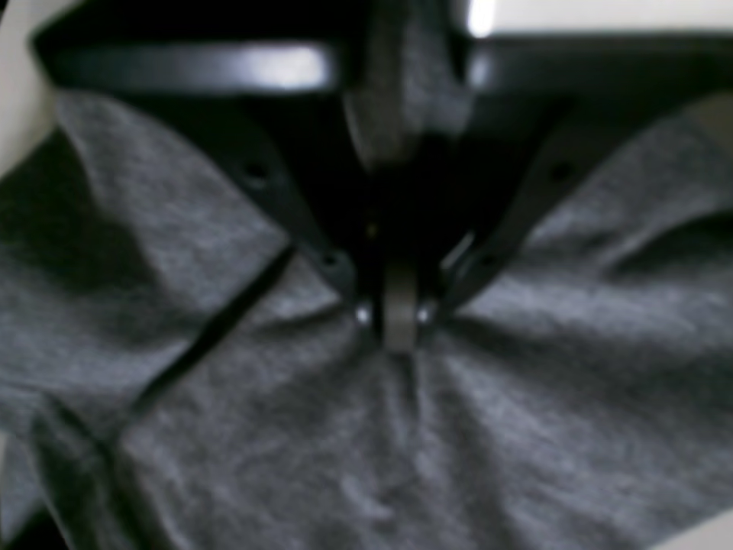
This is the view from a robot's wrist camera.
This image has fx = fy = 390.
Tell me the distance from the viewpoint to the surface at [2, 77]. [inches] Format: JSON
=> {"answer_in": 5.7}
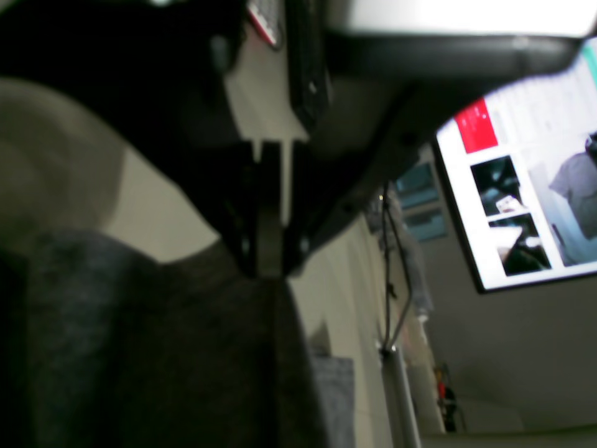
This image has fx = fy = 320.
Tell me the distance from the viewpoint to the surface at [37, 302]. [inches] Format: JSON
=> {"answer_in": 4.1}
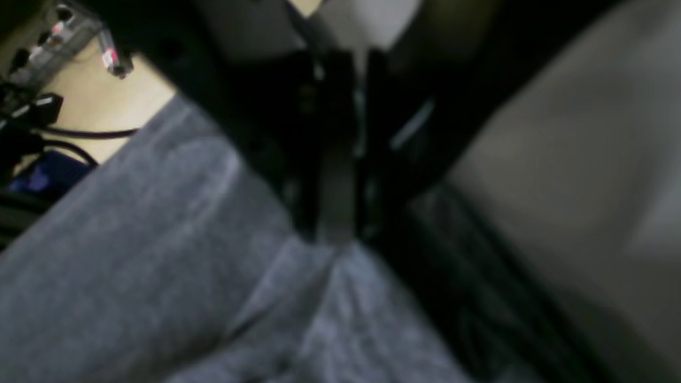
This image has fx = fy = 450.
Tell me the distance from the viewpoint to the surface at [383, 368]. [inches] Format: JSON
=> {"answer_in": 5.1}
